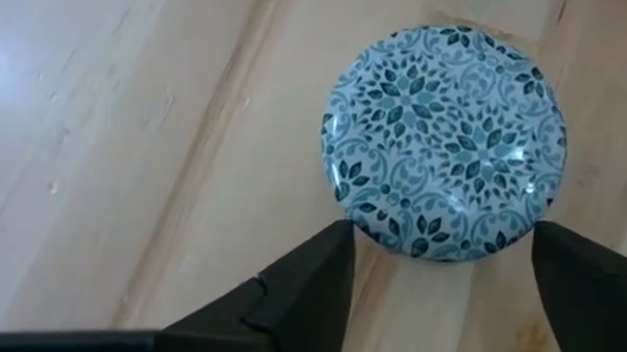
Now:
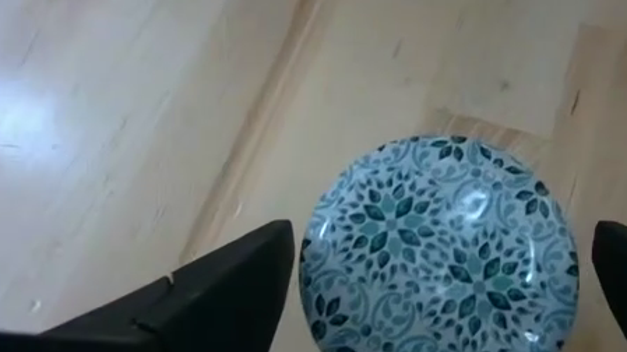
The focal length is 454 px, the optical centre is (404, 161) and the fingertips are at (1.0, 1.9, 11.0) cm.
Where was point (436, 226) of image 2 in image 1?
[445, 102]
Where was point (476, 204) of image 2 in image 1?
[481, 84]
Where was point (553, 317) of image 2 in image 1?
[545, 179]
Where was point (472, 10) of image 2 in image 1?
out of view
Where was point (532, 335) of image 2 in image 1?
[527, 193]
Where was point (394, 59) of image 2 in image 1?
out of view
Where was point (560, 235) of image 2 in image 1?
[552, 112]
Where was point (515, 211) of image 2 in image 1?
[515, 91]
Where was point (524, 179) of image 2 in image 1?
[522, 64]
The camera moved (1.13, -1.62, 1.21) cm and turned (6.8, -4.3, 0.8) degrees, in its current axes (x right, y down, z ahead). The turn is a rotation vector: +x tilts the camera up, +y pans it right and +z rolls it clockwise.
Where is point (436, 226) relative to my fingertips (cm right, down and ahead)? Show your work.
Match in image 1: (445, 102)
Lens distortion: small
With the camera's turn undone = (445, 102) rotated by (-6.8, 4.3, -0.8) degrees = (479, 155)
Disparity in y = 155 - 226 = -71 px
Pixels from centre = 155 - 161 = -6 px
Depth = (focal length * move down - pixels from centre * move ahead) / disparity = (454 * (-1.62) - (-6) * 1.21) / (-71) = (-735.48 - (-7.26)) / (-71) = -728.22 / (-71) = 10.3 cm
Right of the camera = (x - centre x) * depth / focal length = (436 - 404) * 10.3 / 454 = 0.7 cm
Down from the camera = (y - centre y) * depth / focal length = (226 - 161) * 10.3 / 454 = 1.5 cm
From the fingertips = (right, down, depth) - fingertips = (0.7, 1.5, 10.3) - (1.0, 1.9, 11.0) = (-0.3, -0.4, -0.7) cm
Between the fingers? yes
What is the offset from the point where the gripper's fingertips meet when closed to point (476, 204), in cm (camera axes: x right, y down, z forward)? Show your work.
Match in image 1: (481, 84)
Lens distortion: small
With the camera's turn undone = (481, 84) rotated by (-6.8, 4.3, -0.8) degrees = (515, 137)
Disparity in y = 137 - 204 = -67 px
Pixels from centre = 137 - 161 = -24 px
Depth = (focal length * move down - pixels from centre * move ahead) / disparity = (454 * (-1.62) - (-24) * 1.21) / (-67) = (-735.48 - (-29.04)) / (-67) = -706.44 / (-67) = 10.5 cm
Right of the camera = (x - centre x) * depth / focal length = (476 - 404) * 10.5 / 454 = 1.7 cm
Down from the camera = (y - centre y) * depth / focal length = (204 - 161) * 10.5 / 454 = 1.0 cm
From the fingertips = (right, down, depth) - fingertips = (1.7, 1.0, 10.5) - (1.0, 1.9, 11.0) = (0.7, -0.9, -0.5) cm
Between the fingers? yes
